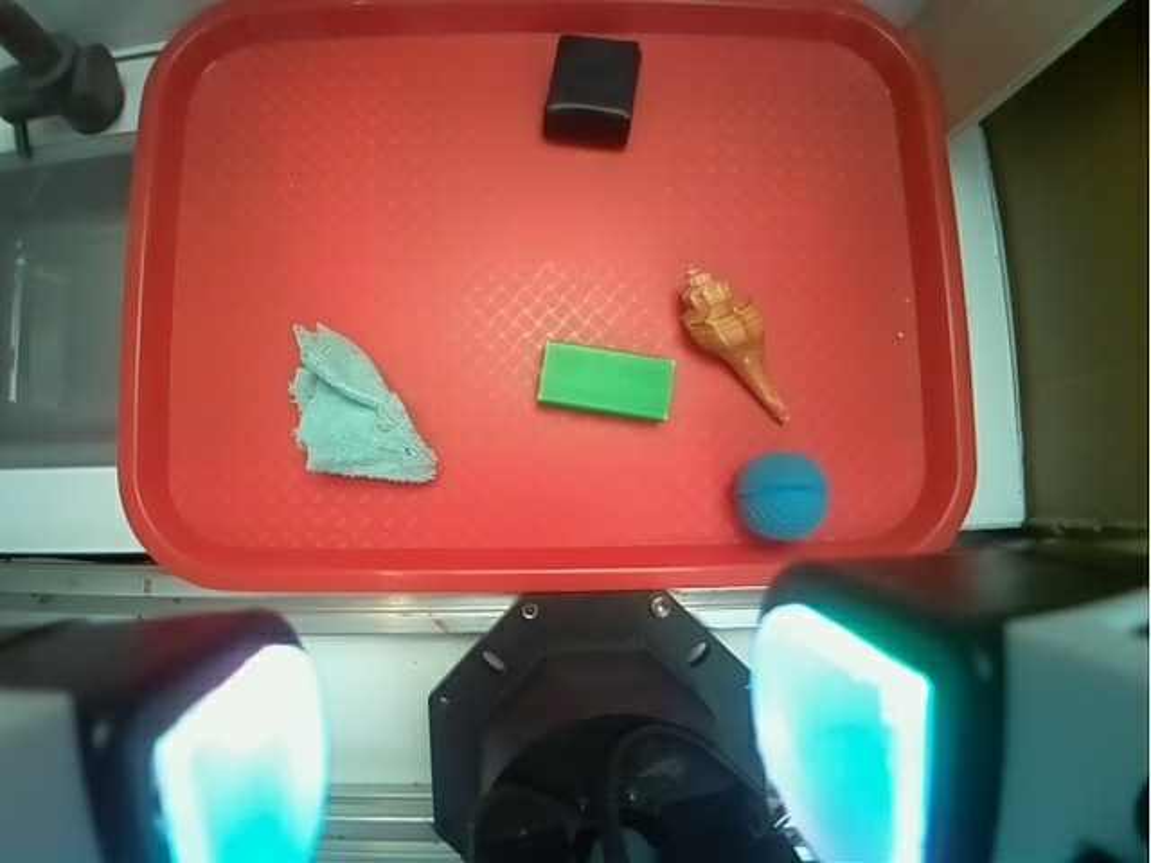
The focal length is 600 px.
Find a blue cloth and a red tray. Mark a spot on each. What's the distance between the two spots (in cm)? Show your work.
Blue cloth: pixel (362, 410), depth ≈ 26.0 cm
Red tray: pixel (182, 216), depth ≈ 28.9 cm
Offset in the image plane ≈ 14.4 cm
Depth offset = 28.9 - 26.0 = 2.9 cm
Distance = √(offset in the image plane² + depth offset²) = √(14.4² + 2.9²) = 14.7 cm
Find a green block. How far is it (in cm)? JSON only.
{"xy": [606, 382], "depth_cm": 27.2}
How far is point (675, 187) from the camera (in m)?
0.295
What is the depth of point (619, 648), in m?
0.259
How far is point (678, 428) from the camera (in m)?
0.286
